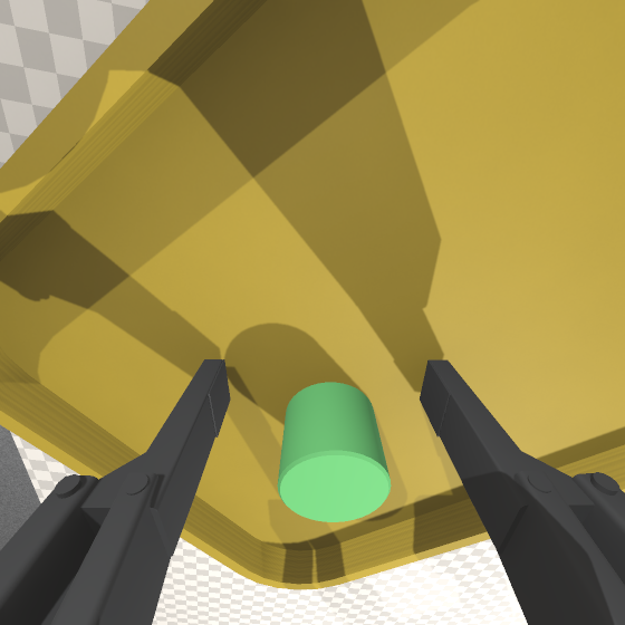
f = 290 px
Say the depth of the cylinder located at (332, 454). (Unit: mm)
92 millimeters
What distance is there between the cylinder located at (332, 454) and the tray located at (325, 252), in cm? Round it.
6 centimeters
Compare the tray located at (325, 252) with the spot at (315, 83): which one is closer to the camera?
The spot at (315, 83)
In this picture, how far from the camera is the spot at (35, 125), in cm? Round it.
8 centimeters
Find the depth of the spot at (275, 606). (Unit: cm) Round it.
23 centimeters
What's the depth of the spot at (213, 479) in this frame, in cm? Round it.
15 centimeters
